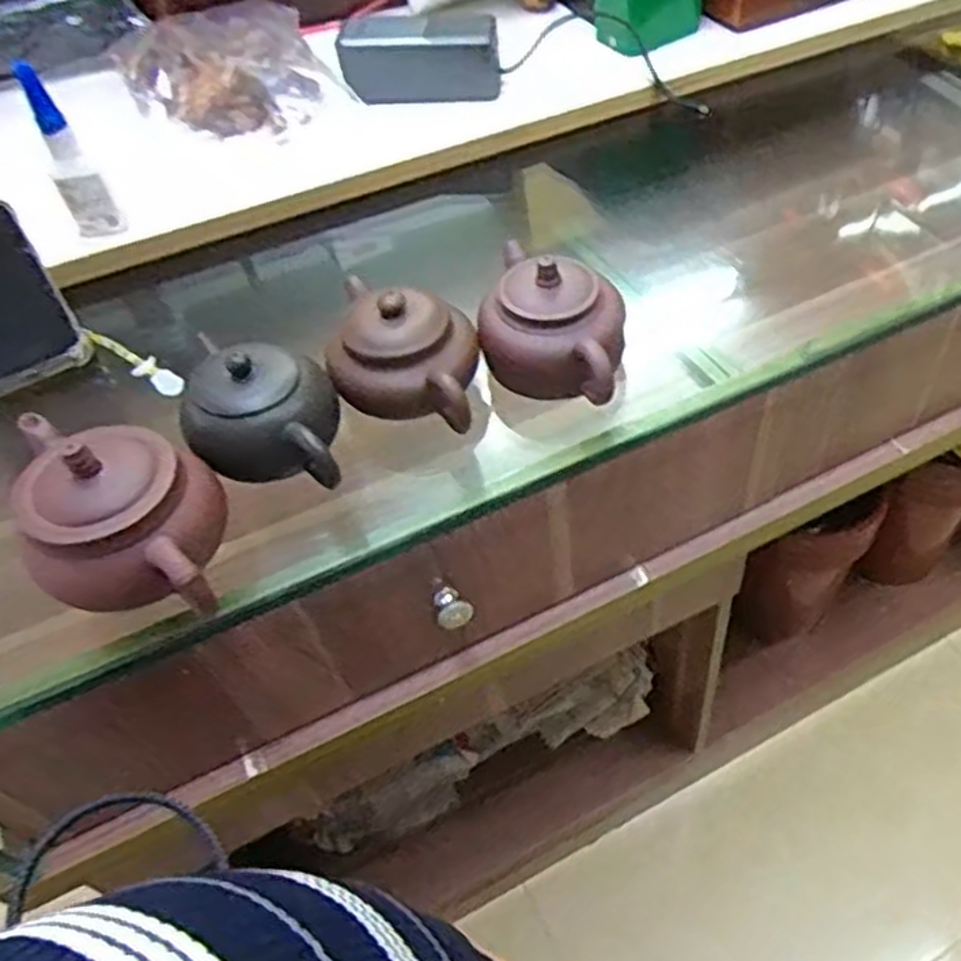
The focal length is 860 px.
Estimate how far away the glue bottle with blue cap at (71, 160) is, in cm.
60.0
